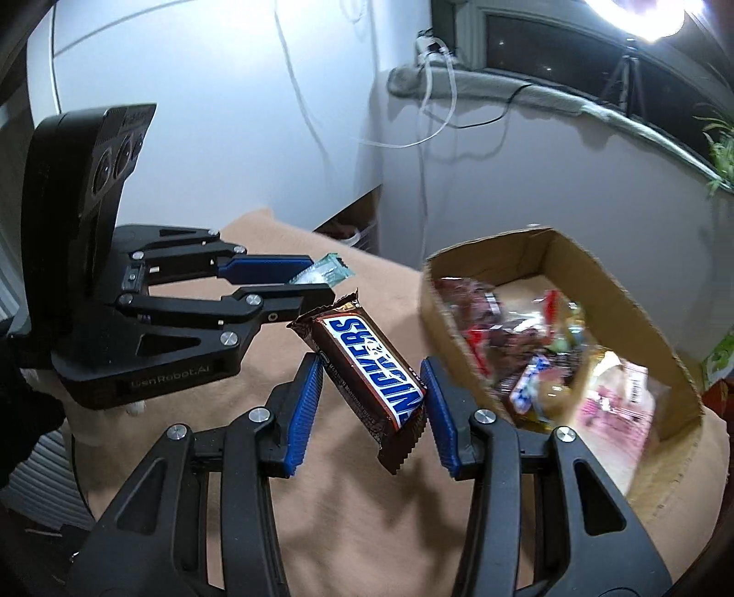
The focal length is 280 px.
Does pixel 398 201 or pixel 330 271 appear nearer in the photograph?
pixel 330 271

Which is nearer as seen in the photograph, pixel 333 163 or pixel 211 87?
pixel 211 87

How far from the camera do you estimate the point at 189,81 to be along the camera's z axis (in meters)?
0.249

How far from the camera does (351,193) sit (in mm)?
661

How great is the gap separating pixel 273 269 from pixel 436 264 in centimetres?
13.0

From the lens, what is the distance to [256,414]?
7.4 cm

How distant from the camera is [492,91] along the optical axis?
1.358 ft

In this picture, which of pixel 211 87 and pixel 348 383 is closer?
pixel 348 383

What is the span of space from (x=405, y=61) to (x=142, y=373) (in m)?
0.819

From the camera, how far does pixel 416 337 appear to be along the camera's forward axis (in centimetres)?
24.3

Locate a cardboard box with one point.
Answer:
(675, 363)

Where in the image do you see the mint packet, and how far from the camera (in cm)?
[324, 269], 16.5 cm

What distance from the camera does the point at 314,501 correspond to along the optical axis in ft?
0.495

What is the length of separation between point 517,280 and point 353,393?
9.45 inches

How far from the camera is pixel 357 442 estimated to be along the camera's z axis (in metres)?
0.182

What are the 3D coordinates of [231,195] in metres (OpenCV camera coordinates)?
(-0.224, -0.152, 0.403)

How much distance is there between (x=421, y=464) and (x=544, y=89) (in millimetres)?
601

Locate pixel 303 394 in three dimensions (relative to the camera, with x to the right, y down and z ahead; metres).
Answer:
(-0.022, 0.034, 0.087)

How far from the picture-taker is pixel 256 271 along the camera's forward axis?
16.0cm
